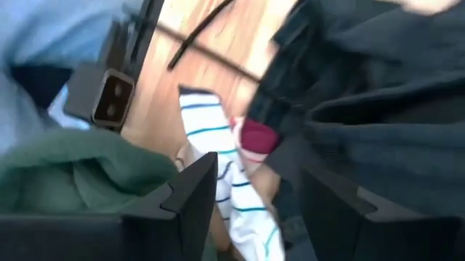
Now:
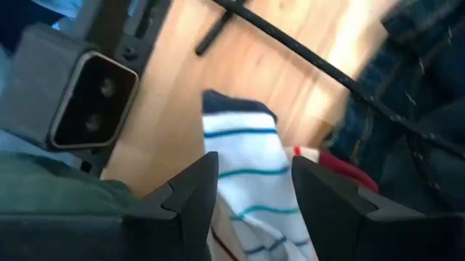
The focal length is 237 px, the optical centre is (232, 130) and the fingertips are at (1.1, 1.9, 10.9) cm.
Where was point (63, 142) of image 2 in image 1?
[98, 118]
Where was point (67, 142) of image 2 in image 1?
[100, 118]
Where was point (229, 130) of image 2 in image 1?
[194, 104]
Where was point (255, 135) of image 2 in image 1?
[209, 107]
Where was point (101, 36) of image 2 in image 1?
[113, 62]
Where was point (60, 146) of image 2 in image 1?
[96, 121]
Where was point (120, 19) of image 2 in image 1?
[122, 53]
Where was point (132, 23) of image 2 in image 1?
[128, 54]
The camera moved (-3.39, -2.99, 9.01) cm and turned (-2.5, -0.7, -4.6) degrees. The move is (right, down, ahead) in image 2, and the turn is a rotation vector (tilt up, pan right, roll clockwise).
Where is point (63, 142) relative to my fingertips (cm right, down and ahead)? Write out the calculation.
Same point in image 1: (98, 118)
Lens distortion: small
Corrected for the turn = (98, 118) rotated by (2.5, 0.7, 4.6) degrees = (103, 97)
Parallax in y = 97 - 142 = -45 px
Pixels from centre = 97 - 130 = -33 px
Depth = (focal length · move down - pixels from centre · move ahead) / parallax = (237 · (-2.99) - (-33) · 9.01) / (-45) = (-708.63 - (-297.33)) / (-45) = -411.3 / (-45) = 9.1 cm
Right of the camera = (x - centre x) · depth / focal length = (63 - 232) · 9.1 / 237 = -6.5 cm
Down from the camera = (y - centre y) · depth / focal length = (142 - 130) · 9.1 / 237 = 0.5 cm
From the fingertips = (right, down, depth) - fingertips = (-6.5, 0.5, 9.1) - (1.1, 1.9, 10.9) = (-7.6, -1.4, -1.8) cm
Would the fingertips close on that exact spot? no
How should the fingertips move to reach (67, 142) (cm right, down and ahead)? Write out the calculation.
Same point in image 1: (100, 118)
Lens distortion: small
Corrected for the turn = (100, 118) rotated by (2.5, 0.7, 4.6) degrees = (105, 97)
Parallax in y = 97 - 142 = -45 px
Pixels from centre = 97 - 130 = -33 px
Depth = (focal length · move down - pixels from centre · move ahead) / parallax = (237 · (-2.99) - (-33) · 9.01) / (-45) = (-708.63 - (-297.33)) / (-45) = -411.3 / (-45) = 9.1 cm
Right of the camera = (x - centre x) · depth / focal length = (67 - 232) · 9.1 / 237 = -6.3 cm
Down from the camera = (y - centre y) · depth / focal length = (142 - 130) · 9.1 / 237 = 0.5 cm
From the fingertips = (right, down, depth) - fingertips = (-6.3, 0.5, 9.1) - (1.1, 1.9, 10.9) = (-7.4, -1.4, -1.8) cm
Would the fingertips close on that exact spot? no
